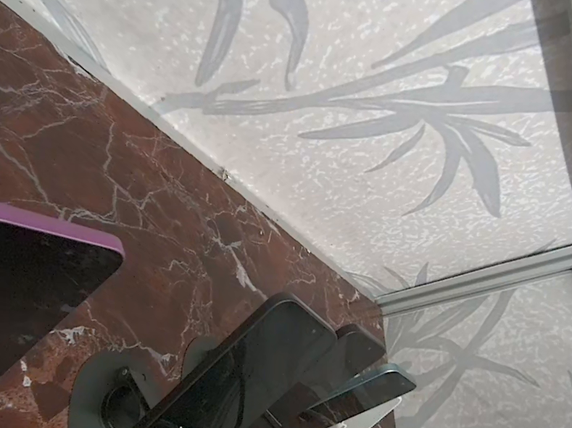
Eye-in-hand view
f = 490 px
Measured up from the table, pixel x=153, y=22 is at 2.1 inches.
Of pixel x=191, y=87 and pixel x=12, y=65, pixel x=12, y=65 is lower.
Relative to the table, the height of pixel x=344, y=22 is 7.7 inches.
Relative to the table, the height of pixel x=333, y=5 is 7.6 inches.
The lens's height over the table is 12.0 inches.
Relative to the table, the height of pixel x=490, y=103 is 11.1 inches.
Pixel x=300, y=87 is 4.9 inches above the table.
